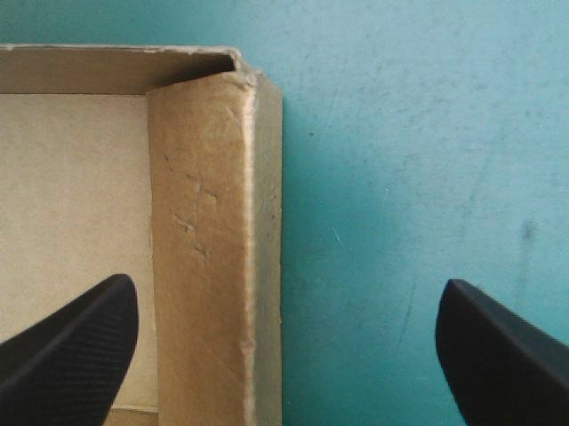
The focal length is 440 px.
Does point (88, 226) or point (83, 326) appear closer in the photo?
point (83, 326)

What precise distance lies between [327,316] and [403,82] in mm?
128

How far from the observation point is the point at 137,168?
0.773ft

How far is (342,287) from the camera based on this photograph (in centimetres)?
23.4

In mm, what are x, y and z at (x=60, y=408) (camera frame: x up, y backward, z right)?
(-41, -84, -42)

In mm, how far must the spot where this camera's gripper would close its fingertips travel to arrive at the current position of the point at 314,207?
113

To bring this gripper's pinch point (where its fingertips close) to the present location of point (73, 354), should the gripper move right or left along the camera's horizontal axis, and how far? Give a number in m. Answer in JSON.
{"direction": "left", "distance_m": 0.043}

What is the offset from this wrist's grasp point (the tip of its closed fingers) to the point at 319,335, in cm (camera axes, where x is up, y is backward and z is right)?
(-4.5, -11.5, 1.8)

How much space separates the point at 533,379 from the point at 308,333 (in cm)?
16.6

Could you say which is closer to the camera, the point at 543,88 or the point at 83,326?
the point at 83,326

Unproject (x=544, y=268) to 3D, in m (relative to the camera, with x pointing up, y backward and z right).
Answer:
(-0.038, -0.223, 0.131)

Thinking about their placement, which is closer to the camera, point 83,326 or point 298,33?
point 83,326

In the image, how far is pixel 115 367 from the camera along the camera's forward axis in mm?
108

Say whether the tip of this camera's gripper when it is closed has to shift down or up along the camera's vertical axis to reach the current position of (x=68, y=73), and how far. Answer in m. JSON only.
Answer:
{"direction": "up", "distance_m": 0.081}

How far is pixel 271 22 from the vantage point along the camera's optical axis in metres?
0.226

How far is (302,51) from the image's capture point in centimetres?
22.5

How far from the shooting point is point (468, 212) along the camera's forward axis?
22.4 cm

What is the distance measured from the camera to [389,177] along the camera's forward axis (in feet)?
0.743

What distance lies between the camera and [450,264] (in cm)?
22.7

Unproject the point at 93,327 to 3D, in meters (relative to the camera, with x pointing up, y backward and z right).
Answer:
(-0.029, -0.097, -0.041)

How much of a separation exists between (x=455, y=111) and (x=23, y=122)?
22.6 centimetres

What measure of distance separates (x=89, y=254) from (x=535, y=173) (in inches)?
9.28

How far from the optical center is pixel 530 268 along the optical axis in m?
0.223

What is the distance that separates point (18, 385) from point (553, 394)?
87 millimetres

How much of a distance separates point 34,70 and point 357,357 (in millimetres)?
205
